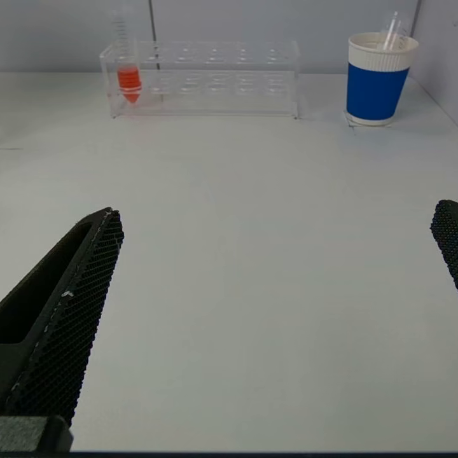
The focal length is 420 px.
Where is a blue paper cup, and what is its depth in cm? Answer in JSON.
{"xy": [379, 67], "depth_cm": 45.2}
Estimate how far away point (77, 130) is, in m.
0.493
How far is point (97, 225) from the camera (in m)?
0.115
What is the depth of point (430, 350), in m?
0.255
